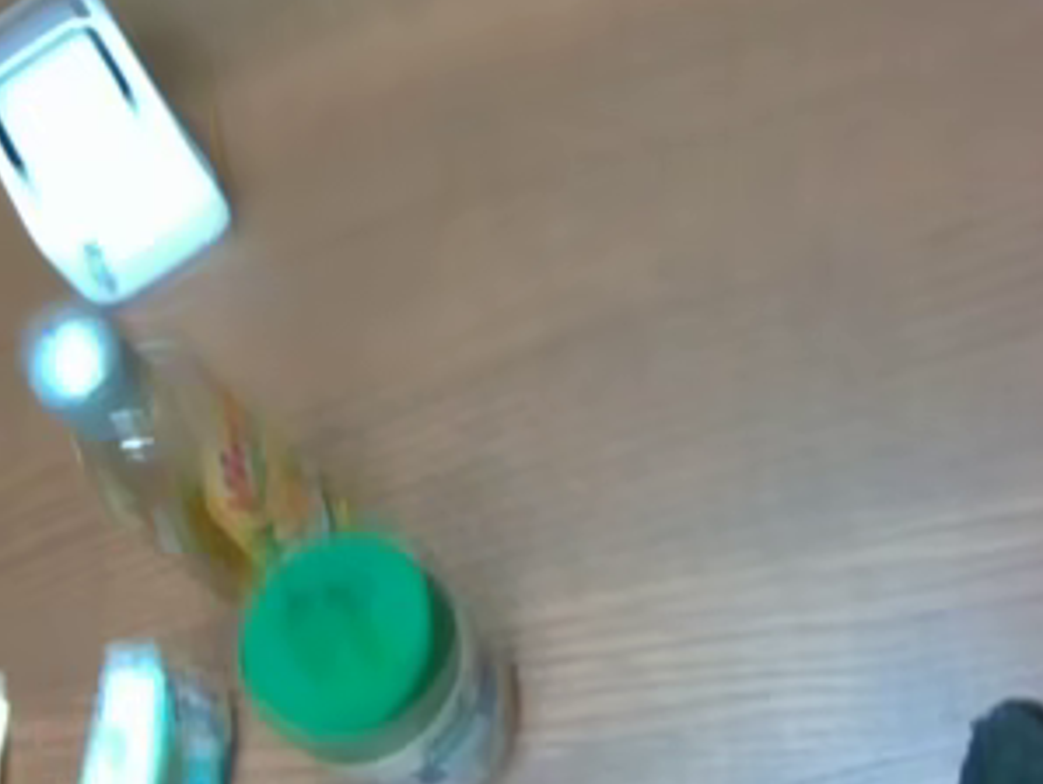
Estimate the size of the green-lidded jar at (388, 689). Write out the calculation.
Physical size ≈ 9.8 cm
Opposite edges: (271, 572), (481, 782)
Apparent size = sqrt((481 - 271)^2 + (782 - 572)^2) = 297 px
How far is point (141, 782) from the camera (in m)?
0.380
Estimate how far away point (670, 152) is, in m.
0.507
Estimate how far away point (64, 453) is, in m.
0.547
